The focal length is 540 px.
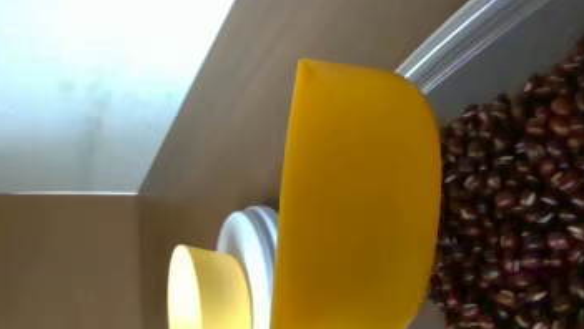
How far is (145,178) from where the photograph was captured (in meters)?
1.143

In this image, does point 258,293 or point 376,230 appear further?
point 258,293

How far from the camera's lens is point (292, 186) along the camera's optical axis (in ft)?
0.308

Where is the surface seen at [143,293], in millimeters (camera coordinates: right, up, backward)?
(-319, -279, -1141)

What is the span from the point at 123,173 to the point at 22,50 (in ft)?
1.554

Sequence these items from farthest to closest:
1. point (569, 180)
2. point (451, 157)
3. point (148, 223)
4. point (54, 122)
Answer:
point (148, 223), point (54, 122), point (451, 157), point (569, 180)

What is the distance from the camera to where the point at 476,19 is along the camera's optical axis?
16.5cm

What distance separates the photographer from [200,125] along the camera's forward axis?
73.8 cm

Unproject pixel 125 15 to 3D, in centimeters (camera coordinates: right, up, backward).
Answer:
(-19.2, 17.0, -63.0)

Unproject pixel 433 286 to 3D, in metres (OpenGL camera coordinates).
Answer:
(0.055, -0.047, -0.207)

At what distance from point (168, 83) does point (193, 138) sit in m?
0.089

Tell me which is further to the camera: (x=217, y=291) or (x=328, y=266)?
(x=217, y=291)

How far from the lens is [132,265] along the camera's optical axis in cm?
119.1

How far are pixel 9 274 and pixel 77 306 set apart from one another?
15.2 centimetres

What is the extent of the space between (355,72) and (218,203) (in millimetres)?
554

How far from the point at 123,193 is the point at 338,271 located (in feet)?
3.936

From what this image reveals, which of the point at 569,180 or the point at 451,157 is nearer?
the point at 569,180

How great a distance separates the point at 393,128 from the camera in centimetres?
10.1

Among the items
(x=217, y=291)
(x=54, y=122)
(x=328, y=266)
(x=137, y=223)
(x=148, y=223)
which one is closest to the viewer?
(x=328, y=266)

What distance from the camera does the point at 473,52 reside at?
177 millimetres

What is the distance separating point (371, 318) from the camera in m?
0.098

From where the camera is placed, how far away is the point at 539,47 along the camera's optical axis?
0.561 ft
